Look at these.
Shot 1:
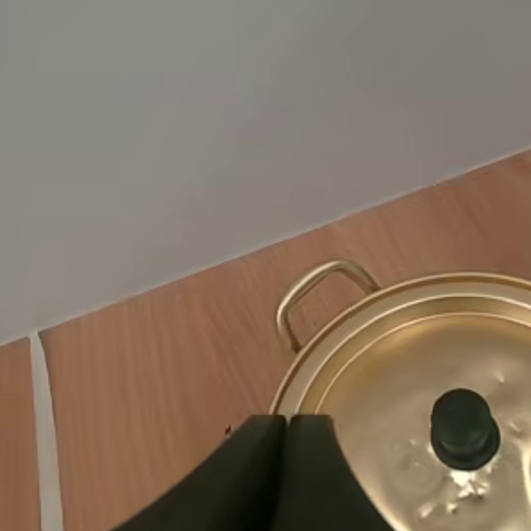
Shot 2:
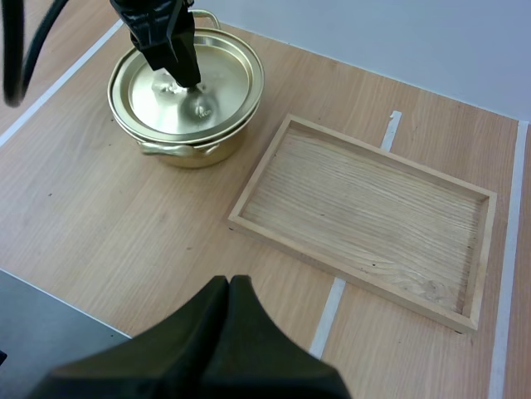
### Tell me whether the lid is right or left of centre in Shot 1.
Right

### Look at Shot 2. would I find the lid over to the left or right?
Left

